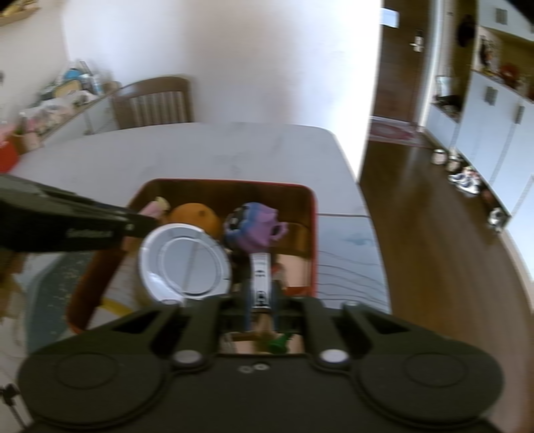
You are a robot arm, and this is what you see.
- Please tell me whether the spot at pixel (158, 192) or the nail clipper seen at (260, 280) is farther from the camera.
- The spot at pixel (158, 192).
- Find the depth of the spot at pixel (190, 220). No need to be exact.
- 220 mm.
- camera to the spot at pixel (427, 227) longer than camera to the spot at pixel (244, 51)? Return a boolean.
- True
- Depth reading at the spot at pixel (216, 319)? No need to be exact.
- 79 mm.
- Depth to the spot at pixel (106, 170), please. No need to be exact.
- 403 mm.
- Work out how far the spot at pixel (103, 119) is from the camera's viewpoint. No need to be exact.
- 949 mm.
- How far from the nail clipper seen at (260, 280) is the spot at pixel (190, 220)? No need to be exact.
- 118 mm.
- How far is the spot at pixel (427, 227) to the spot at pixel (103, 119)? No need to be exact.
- 1897 mm.
